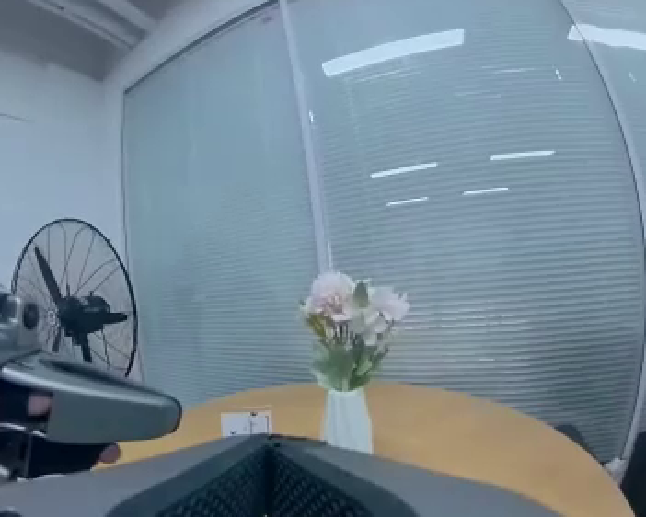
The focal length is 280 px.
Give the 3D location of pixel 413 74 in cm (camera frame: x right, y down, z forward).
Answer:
(34.0, -65.9, 93.4)

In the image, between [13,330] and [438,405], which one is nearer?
[13,330]

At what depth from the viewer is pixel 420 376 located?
2.894 ft

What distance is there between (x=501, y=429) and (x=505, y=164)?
76.3 cm

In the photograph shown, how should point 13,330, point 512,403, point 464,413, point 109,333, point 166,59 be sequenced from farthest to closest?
point 166,59 → point 109,333 → point 512,403 → point 464,413 → point 13,330

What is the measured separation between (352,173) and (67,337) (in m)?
1.32

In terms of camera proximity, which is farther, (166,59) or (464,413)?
(166,59)

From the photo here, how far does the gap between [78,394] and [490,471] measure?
0.61 m

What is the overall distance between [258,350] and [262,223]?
51.4cm

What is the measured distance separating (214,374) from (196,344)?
0.17 meters

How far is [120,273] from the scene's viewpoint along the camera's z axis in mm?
833

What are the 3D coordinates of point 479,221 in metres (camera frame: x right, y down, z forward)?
(0.496, -0.123, 0.862)

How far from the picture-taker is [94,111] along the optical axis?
4.574ft

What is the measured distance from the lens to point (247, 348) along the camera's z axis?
107.2 cm

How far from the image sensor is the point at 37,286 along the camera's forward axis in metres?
0.82

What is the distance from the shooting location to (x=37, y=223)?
99.3 centimetres

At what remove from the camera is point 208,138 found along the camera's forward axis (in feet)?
3.84

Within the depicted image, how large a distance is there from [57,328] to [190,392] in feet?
2.28

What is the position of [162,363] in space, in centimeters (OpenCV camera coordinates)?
(-82.4, 54.0, 121.7)

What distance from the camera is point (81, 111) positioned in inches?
51.46

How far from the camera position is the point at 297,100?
105.4 centimetres

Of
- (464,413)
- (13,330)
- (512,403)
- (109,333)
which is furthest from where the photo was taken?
(109,333)

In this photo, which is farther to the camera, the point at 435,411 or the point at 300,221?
the point at 300,221
